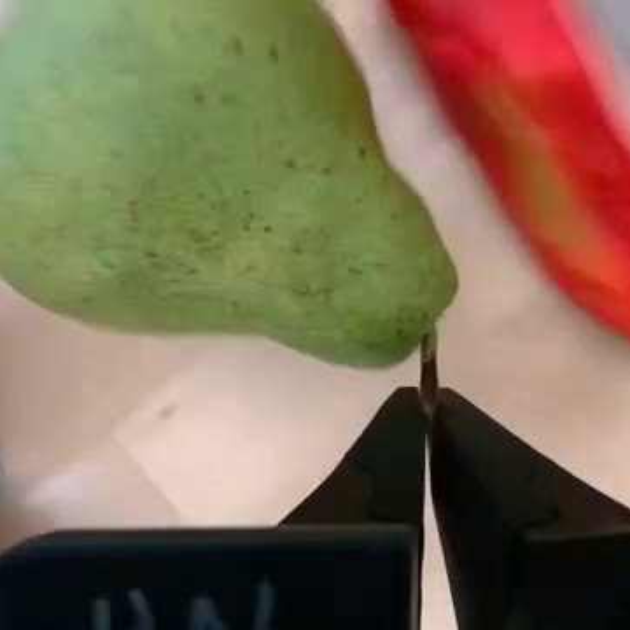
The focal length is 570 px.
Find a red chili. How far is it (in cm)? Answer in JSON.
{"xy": [555, 158], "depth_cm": 14.3}
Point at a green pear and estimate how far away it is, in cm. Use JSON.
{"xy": [188, 168], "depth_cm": 10.9}
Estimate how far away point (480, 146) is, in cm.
14.8
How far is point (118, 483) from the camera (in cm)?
18.2
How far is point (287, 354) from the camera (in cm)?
17.2
